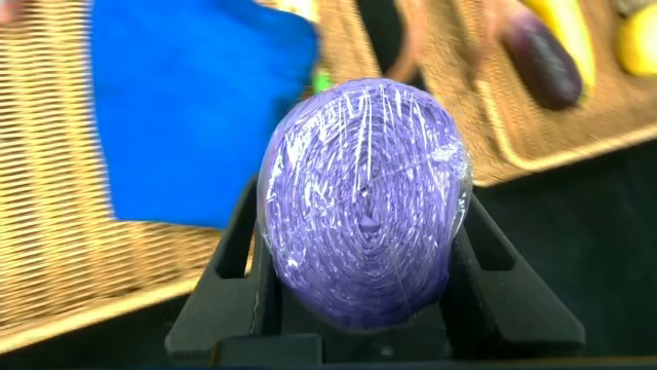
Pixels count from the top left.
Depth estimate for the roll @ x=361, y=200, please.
Looking through the camera, the roll @ x=361, y=200 is about 79 mm away.
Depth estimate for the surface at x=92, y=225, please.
Looking through the camera, the surface at x=92, y=225 is about 249 mm away.
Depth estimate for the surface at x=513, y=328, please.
Looking through the camera, the surface at x=513, y=328 is about 67 mm away.
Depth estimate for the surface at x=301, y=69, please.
Looking through the camera, the surface at x=301, y=69 is about 280 mm away.
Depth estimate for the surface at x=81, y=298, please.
Looking through the camera, the surface at x=81, y=298 is about 238 mm away.
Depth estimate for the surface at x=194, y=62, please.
Looking through the camera, the surface at x=194, y=62 is about 252 mm away.
